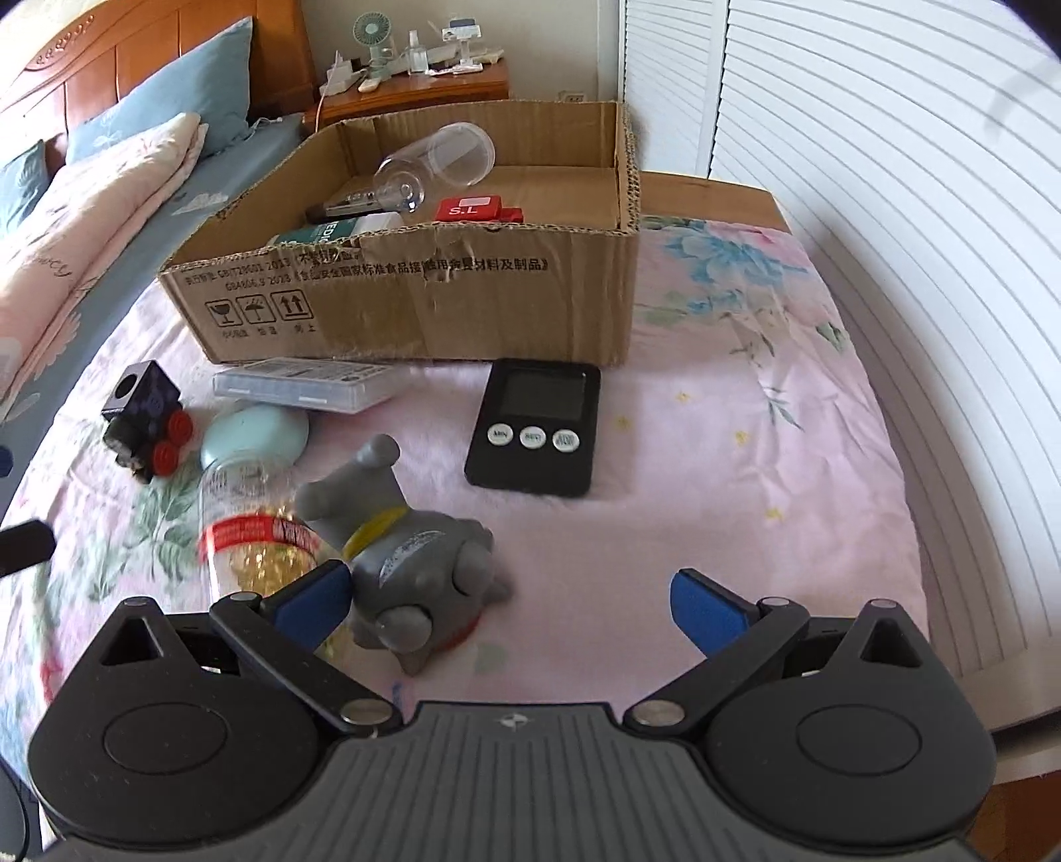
Test: the black timer at x=536, y=429 width greater than 25 mm?
(A) No
(B) Yes
B
From the camera, how far is the wooden nightstand at x=406, y=91?
(A) 3842 mm
(B) 8105 mm
(C) 1821 mm
(D) 863 mm
D
Tell me: the grey toy at x=425, y=579 or the black timer at x=536, y=429, which is nearer the camera?
(A) the grey toy
(B) the black timer
A
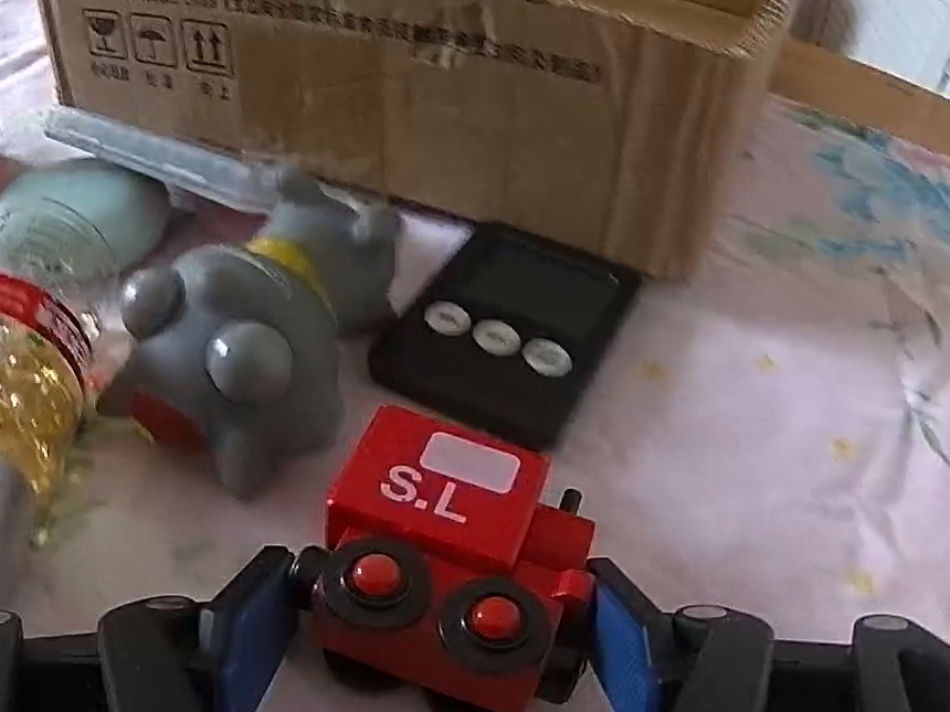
Test: the red toy train at x=452, y=582 width greater than 80 mm?
(A) Yes
(B) No
B
From the camera, how far is the grey toy animal at x=231, y=373?
(A) 165 mm
(B) 266 mm
(C) 431 mm
A
Tell me: the red toy train at x=452, y=582 or the cardboard box at x=580, y=114, which is nearer the camera?
(A) the cardboard box
(B) the red toy train
B
